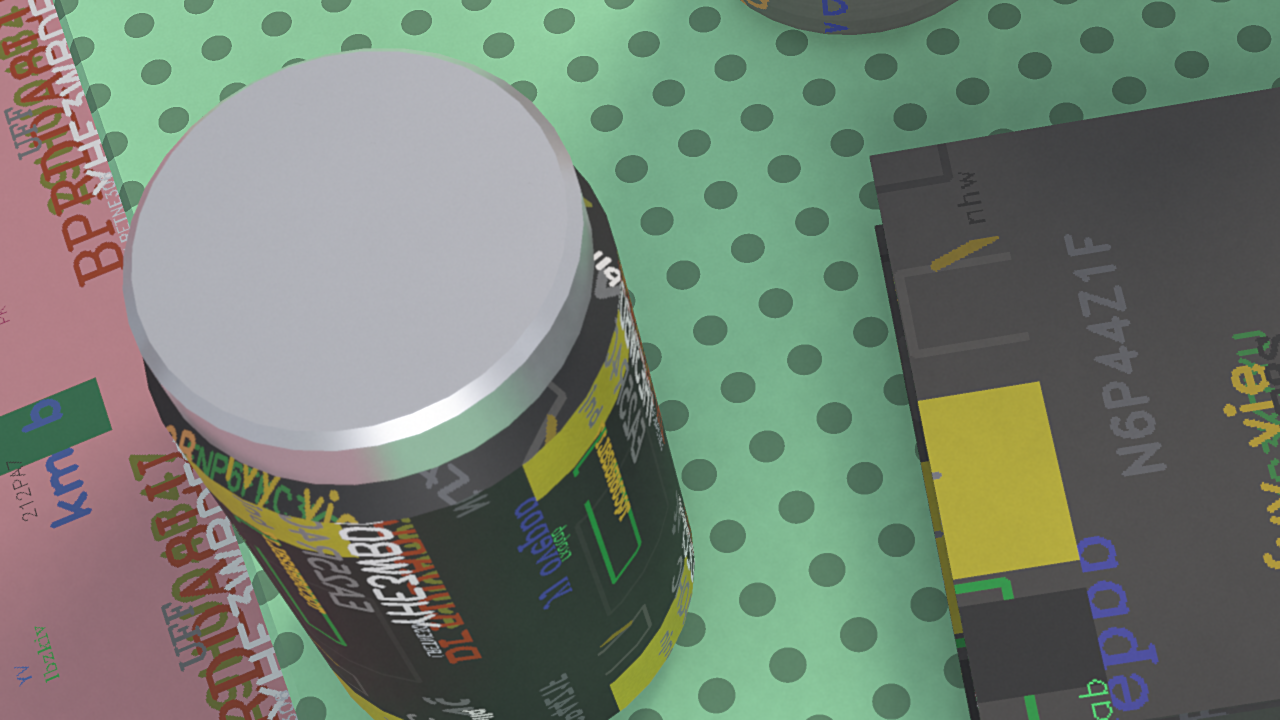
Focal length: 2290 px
> How far is the jar at pixel (417,386) from where the picture was taken? Measure in inches. Roughly is fine.
13 inches.
> How far is the point at (473,26) from where the picture was taken? Measure in inches. Roughly is fine.
20 inches.
> How far is the point at (366,568) from where the picture was taken? Measure in inches. Roughly is fine.
14 inches.
> How far is the point at (330,440) from where the picture was taken? Measure in inches. Roughly is fine.
12 inches.
